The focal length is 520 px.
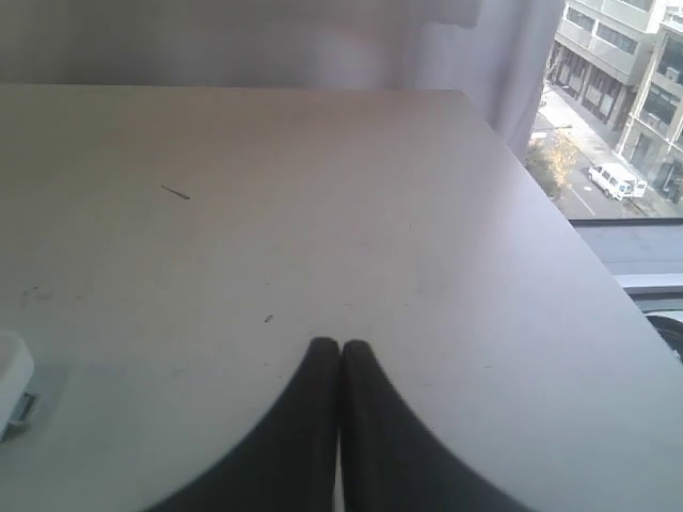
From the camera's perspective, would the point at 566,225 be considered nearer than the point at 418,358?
No

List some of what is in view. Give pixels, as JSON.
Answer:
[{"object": "power strip", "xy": [12, 397]}]

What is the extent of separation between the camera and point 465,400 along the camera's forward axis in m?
0.297

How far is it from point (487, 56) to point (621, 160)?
3.774 feet

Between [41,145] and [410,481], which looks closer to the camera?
[410,481]

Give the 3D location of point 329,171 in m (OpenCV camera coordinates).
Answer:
(-0.011, -0.058, 0.510)

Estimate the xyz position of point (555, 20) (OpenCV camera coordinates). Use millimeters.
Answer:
(277, -271, 683)

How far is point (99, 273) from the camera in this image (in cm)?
37.6

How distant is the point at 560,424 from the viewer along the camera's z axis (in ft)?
0.942

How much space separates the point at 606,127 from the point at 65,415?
66.60 inches

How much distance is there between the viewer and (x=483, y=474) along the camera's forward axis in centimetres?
26.2

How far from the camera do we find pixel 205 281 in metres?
0.373

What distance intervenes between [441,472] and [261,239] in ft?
1.166

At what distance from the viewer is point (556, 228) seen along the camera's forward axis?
440 millimetres

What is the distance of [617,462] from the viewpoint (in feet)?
0.886

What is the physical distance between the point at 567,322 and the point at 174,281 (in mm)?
269

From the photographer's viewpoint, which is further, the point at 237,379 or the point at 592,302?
the point at 592,302

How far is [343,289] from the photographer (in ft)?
1.215
